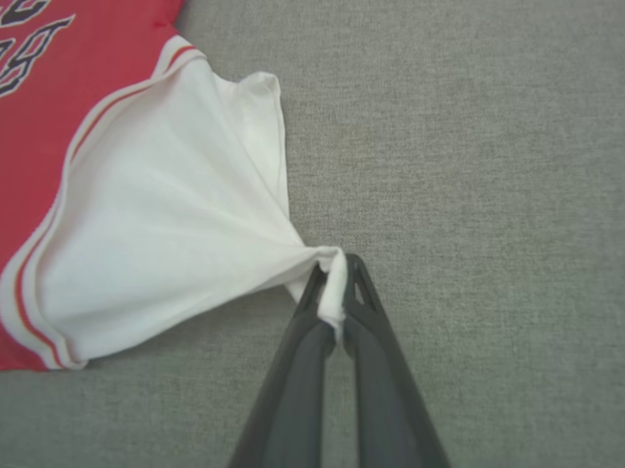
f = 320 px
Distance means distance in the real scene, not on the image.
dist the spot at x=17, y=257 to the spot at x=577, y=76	240 mm
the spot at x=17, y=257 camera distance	124 mm
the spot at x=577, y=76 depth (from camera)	129 mm
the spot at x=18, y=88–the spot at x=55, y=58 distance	24 mm
